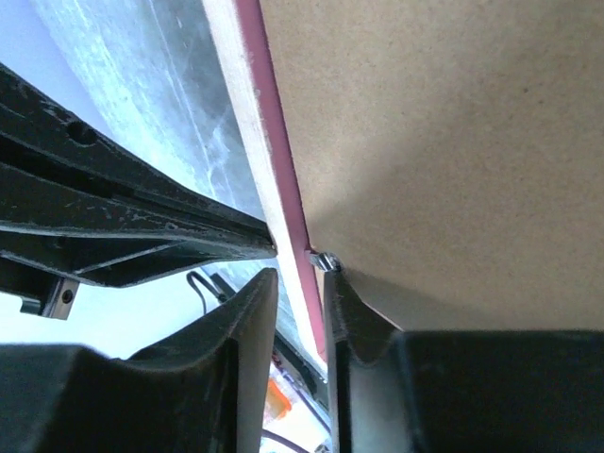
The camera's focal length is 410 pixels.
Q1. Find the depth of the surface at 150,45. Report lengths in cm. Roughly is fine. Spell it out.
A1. Twenty-one centimetres.

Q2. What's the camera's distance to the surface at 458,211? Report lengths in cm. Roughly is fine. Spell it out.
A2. Eight centimetres.

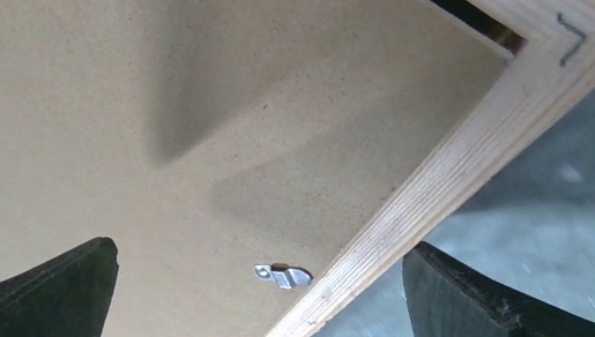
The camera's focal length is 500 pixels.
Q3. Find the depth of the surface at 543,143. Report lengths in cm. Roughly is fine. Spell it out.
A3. Thirteen centimetres.

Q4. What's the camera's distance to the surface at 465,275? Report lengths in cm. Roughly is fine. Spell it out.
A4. Eleven centimetres.

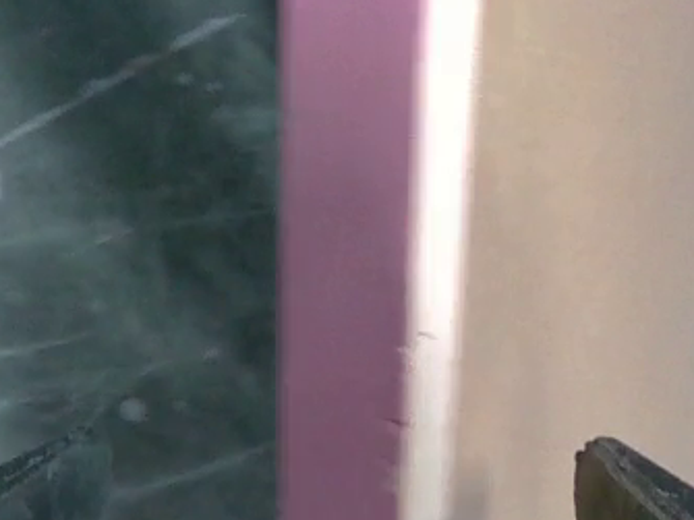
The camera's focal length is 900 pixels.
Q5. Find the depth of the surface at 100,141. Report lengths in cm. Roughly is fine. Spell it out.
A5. Twenty-five centimetres.

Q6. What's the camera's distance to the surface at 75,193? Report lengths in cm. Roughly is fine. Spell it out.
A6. Twenty-five centimetres.

